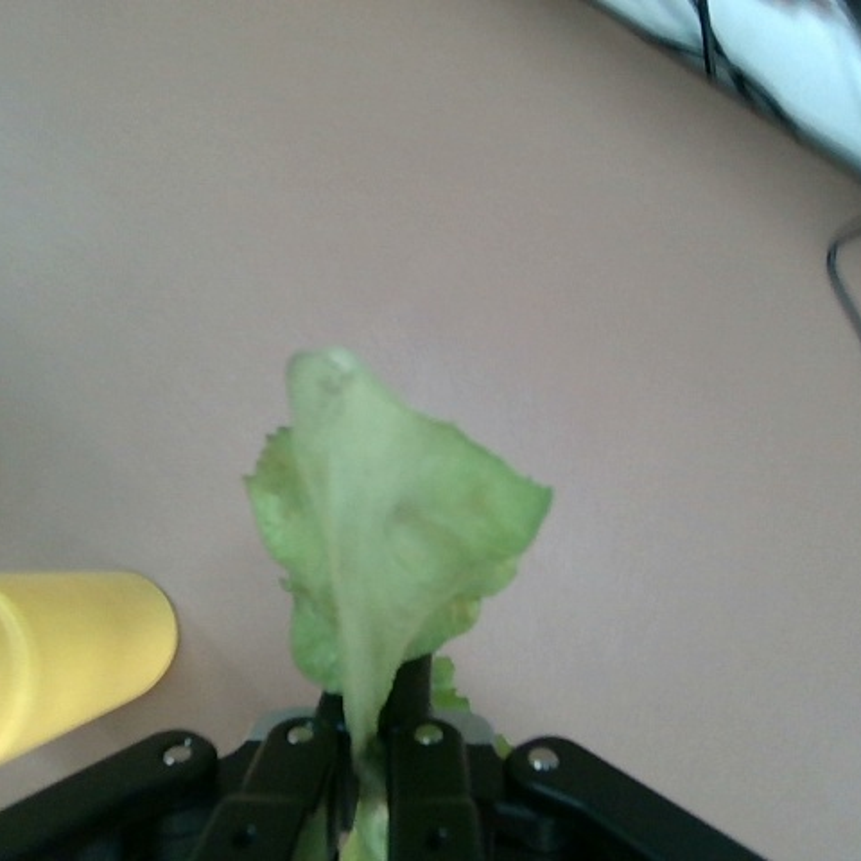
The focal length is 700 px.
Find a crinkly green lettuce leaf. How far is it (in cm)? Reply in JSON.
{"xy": [395, 521], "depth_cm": 14.1}
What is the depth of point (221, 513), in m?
0.358
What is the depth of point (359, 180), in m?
0.399
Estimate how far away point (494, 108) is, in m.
0.412
